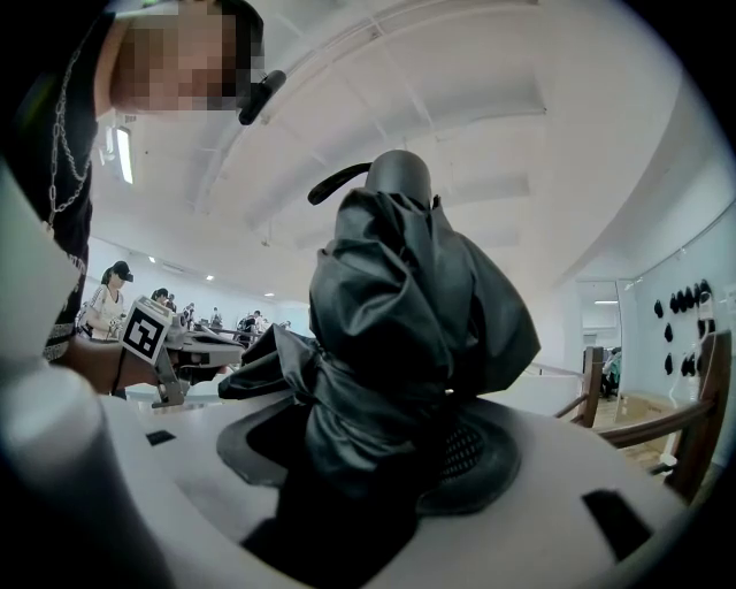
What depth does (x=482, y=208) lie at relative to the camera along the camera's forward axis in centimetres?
247.0

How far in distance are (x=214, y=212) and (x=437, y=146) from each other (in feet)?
13.18

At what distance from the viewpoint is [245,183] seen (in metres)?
2.13

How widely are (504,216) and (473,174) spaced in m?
1.17

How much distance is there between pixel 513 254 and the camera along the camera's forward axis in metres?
3.29

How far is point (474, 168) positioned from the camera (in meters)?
1.82

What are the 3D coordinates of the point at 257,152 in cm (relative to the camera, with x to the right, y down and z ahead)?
(-142.5, -187.9, 161.5)

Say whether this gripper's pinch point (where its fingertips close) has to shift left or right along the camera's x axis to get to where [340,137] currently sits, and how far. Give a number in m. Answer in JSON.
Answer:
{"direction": "left", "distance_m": 0.316}

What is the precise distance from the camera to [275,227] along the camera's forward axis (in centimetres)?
348.5

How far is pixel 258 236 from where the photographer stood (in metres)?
3.63

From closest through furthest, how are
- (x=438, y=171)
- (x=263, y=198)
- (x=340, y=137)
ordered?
(x=340, y=137) < (x=438, y=171) < (x=263, y=198)

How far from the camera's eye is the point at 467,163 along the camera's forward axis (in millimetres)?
1778

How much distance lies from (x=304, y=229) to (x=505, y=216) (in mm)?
4123

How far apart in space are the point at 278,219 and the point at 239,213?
2.792 ft

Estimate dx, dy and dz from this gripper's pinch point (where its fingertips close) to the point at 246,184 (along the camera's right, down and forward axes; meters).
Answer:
(-1.942, -1.883, 2.060)

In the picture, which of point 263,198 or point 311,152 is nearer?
point 311,152

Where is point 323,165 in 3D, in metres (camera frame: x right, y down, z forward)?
(-0.613, -1.852, 2.031)

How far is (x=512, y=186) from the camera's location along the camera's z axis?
1.91 meters

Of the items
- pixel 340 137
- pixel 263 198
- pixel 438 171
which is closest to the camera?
pixel 340 137

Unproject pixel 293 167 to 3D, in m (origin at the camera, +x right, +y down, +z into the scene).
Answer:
(-1.058, -1.874, 2.030)

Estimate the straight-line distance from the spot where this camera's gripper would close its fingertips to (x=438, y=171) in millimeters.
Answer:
2827

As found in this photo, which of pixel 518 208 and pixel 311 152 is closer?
pixel 311 152

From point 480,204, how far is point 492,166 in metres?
0.74

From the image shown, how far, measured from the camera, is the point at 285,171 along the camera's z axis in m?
2.09

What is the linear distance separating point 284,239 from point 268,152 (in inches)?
99.21
